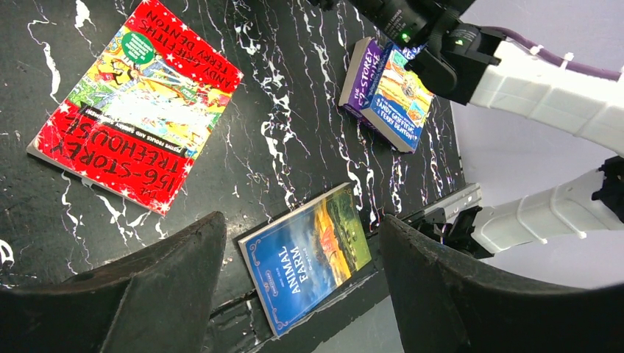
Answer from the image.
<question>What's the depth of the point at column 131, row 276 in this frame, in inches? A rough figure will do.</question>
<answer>About 3 in.</answer>
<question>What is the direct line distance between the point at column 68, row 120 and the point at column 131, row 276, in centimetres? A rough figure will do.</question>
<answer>Looks like 27 cm.</answer>
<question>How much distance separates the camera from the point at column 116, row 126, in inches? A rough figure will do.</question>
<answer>Roughly 12 in from the viewpoint.</answer>
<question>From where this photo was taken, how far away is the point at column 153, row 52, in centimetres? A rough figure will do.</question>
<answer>Maybe 33 cm.</answer>
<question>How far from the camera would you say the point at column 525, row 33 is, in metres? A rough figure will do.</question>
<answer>The camera is 0.67 m from the point at column 525, row 33.</answer>
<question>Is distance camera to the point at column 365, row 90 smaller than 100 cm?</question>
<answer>yes</answer>
